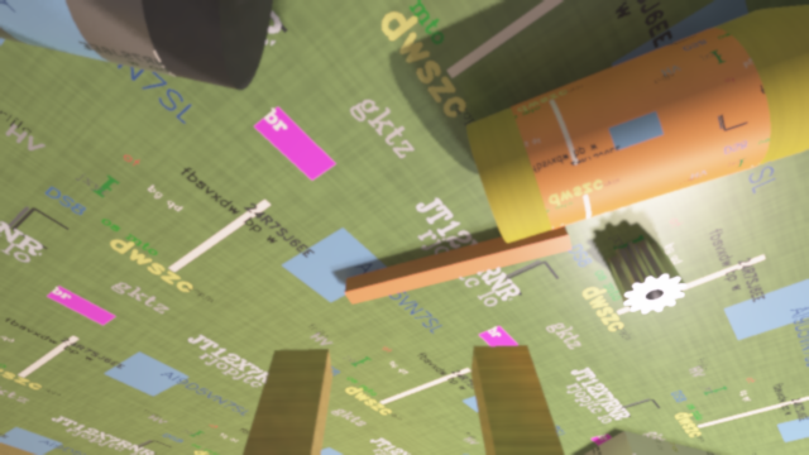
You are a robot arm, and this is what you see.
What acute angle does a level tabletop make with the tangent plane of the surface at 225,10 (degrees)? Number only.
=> 89
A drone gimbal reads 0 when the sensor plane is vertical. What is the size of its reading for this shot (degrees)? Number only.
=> 49
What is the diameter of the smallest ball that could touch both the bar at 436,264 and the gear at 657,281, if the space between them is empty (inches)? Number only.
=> 1
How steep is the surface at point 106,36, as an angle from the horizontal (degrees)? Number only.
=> 25
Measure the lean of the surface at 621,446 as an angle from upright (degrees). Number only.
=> 0
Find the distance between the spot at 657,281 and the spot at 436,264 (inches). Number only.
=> 4
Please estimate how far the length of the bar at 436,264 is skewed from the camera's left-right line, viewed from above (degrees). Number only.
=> 21
